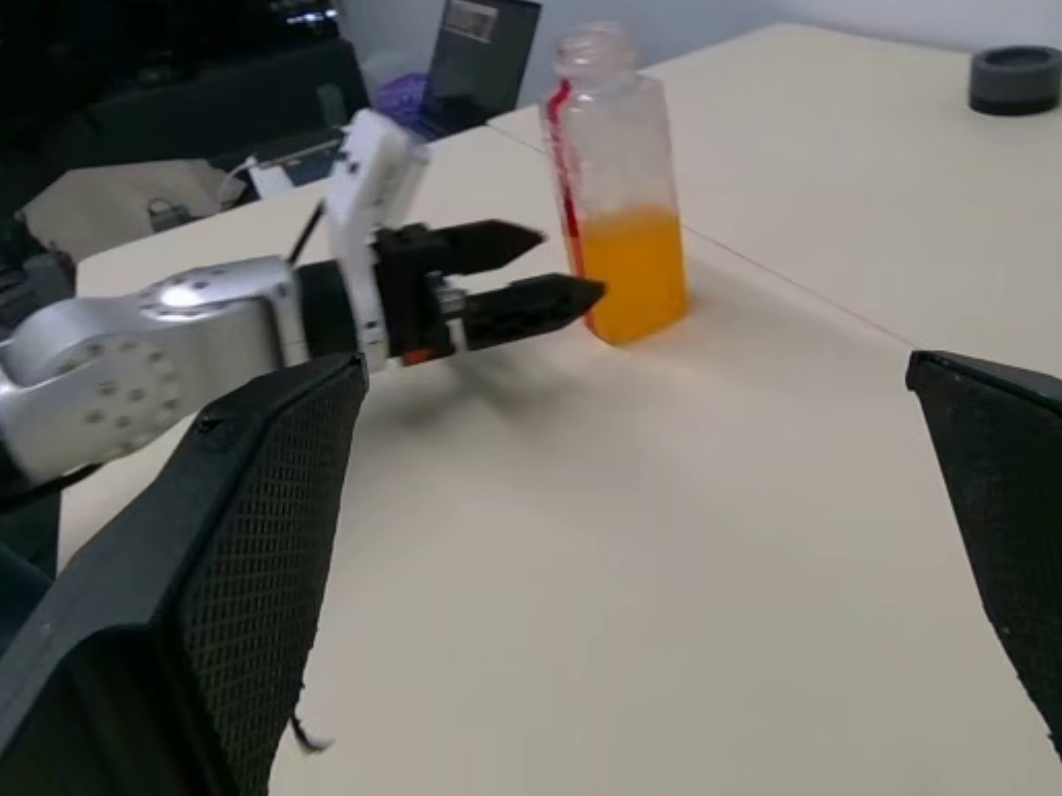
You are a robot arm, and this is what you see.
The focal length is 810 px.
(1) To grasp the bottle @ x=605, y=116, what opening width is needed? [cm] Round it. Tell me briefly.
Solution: 6 cm, roughly.
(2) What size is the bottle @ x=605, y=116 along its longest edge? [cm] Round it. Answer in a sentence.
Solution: My estimate is 16 cm.
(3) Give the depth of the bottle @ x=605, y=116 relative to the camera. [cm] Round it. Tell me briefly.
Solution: Approximately 37 cm.
